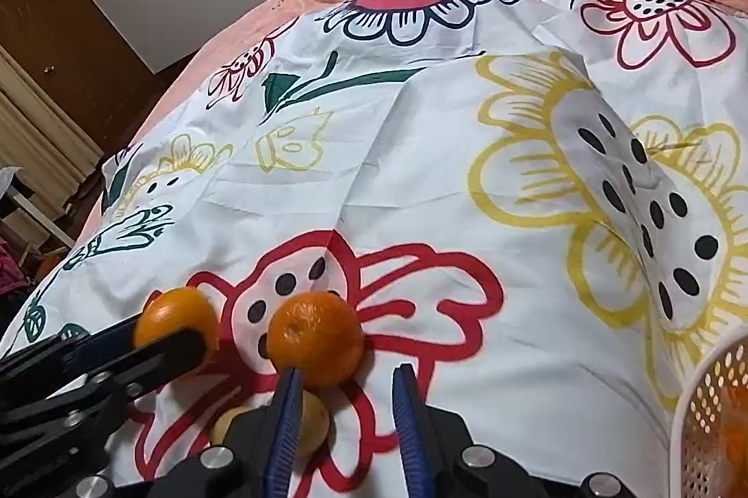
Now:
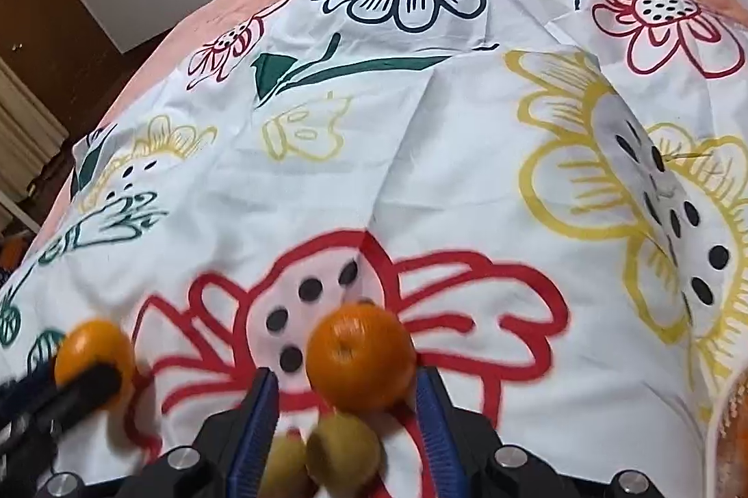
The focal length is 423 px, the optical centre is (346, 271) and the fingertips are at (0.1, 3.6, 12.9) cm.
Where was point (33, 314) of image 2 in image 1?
[57, 313]
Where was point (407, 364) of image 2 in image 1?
[353, 346]
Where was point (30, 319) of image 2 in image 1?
[53, 317]
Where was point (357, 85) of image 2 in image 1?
[342, 99]
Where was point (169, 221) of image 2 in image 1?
[174, 229]
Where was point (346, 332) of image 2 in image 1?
[296, 315]
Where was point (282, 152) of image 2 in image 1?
[270, 165]
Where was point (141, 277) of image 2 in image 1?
[146, 278]
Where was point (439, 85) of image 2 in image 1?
[410, 94]
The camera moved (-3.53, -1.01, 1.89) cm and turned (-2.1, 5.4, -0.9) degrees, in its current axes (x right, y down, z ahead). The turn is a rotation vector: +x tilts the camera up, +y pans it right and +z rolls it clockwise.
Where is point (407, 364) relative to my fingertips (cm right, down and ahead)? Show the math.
Match in image 1: (353, 346)
Lens distortion: small
With the camera's turn undone = (353, 346) rotated by (2.1, -5.4, 0.9) degrees = (312, 330)
Shift in x = 312 - 407 = -95 px
Pixels from centre = 312 - 346 = -34 px
Depth = (focal length × move right - pixels from centre × move ahead) / shift = (423 × (-3.53) - (-34) × 1.89) / (-95) = (-1493.19 - (-64.26)) / (-95) = -1428.93 / (-95) = 15.0 cm
Right of the camera = (x - centre x) × depth / focal length = (407 - 346) × 15.0 / 423 = 2.2 cm
Down from the camera = (y - centre y) × depth / focal length = (364 - 271) × 15.0 / 423 = 3.3 cm
From the fingertips = (right, down, depth) - fingertips = (2.2, 3.3, 15.0) - (0.1, 3.6, 12.9) = (2.1, -0.3, 2.1) cm
Between the fingers? no
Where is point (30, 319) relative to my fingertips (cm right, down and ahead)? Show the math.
Match in image 1: (53, 317)
Lens distortion: too large to triangulate
Estimated depth ≈ 23.0 cm
Right of the camera ≈ -21.8 cm
Down from the camera ≈ 3.3 cm
From the fingertips = (right, down, depth) - fingertips = (-21.8, 3.3, 23.0) - (0.1, 3.6, 12.9) = (-21.9, -0.3, 10.1) cm
Between the fingers? no
